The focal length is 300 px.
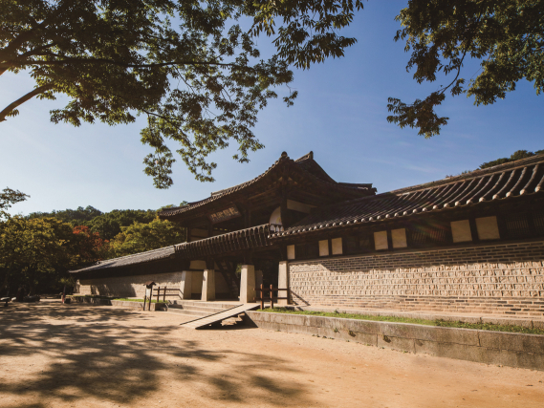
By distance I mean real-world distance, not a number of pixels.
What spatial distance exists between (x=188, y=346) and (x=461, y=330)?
5330mm

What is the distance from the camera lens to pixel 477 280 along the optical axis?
7.18 meters

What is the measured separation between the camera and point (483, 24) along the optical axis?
6.87 metres

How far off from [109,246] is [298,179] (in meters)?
32.0

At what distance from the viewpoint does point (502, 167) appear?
27.1 ft

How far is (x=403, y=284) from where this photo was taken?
8207 millimetres

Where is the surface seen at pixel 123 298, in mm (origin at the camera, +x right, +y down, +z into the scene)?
(-9808, 6250, 19219)

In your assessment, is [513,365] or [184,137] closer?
[513,365]

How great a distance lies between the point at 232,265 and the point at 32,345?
35.4ft

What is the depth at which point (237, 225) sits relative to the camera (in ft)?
53.0

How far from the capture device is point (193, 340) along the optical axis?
700cm

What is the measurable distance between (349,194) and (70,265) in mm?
24104

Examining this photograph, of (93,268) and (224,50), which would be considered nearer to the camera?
(224,50)

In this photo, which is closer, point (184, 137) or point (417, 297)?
point (417, 297)

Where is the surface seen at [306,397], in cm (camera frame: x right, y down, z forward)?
(40, 228, 352)

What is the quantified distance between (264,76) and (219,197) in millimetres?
7034

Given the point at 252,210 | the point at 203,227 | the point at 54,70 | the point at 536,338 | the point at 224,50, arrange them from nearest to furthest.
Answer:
the point at 536,338, the point at 54,70, the point at 224,50, the point at 252,210, the point at 203,227

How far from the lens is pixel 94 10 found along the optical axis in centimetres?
583

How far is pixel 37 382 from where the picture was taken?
3647 millimetres

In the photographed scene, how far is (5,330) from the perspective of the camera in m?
8.15

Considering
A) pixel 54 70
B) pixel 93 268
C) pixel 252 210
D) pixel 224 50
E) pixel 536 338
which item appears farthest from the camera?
pixel 93 268

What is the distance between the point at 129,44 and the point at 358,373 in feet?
26.5

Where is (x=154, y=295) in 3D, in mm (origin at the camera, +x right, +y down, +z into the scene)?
(-6244, 4858, 15477)
